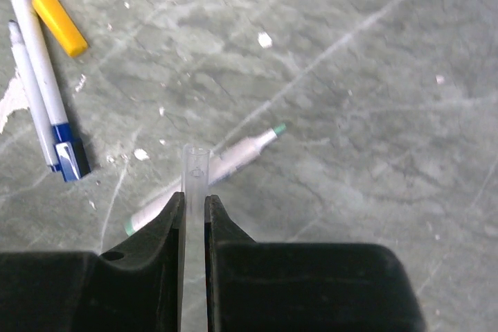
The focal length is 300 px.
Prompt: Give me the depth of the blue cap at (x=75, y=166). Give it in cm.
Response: 17 centimetres from the camera.

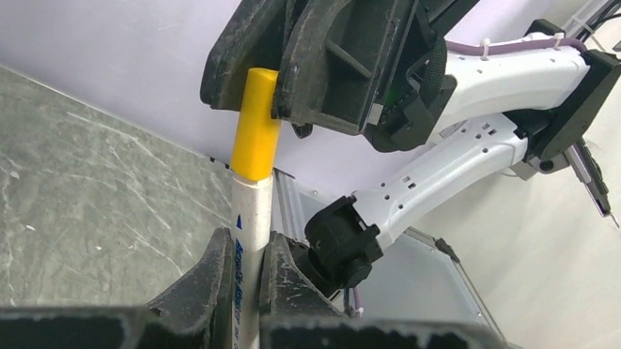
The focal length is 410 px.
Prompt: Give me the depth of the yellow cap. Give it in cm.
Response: 11 centimetres from the camera.

